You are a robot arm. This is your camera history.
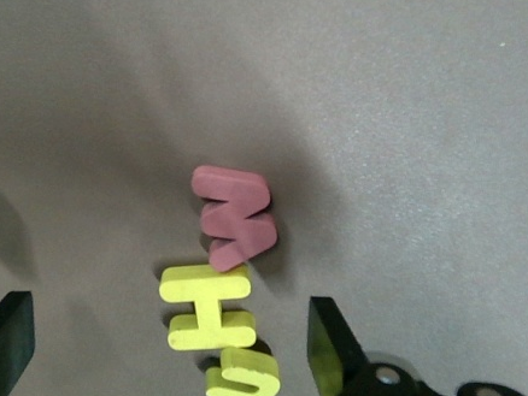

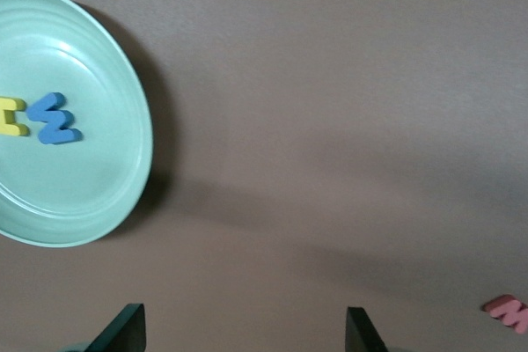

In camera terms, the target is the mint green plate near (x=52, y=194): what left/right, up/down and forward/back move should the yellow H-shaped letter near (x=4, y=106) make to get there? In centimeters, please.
Right: 2.4 centimeters, down: 7.1 centimeters, forward: 2.4 centimeters.
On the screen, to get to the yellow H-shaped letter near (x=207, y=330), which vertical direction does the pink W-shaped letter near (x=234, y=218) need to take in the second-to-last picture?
Down.
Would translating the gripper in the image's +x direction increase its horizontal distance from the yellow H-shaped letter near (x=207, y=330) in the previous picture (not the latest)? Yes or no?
No.
